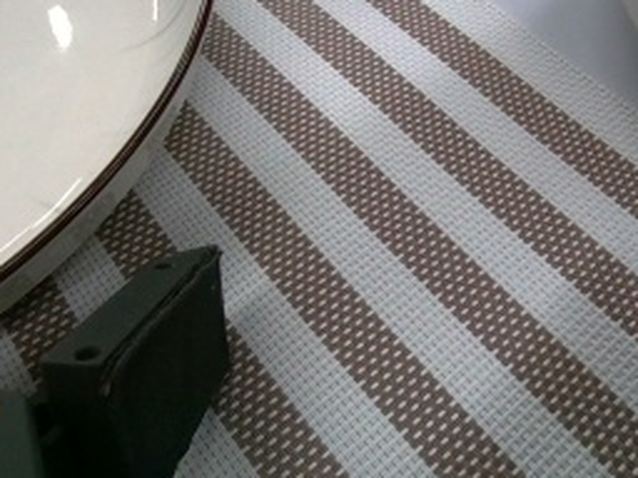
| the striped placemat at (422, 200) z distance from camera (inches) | 5 |
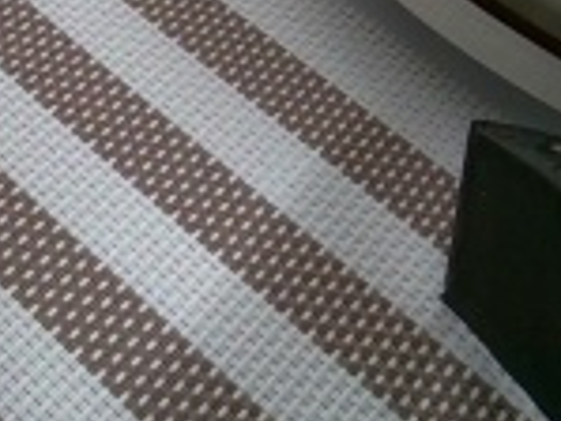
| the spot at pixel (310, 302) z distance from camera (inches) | 4 |
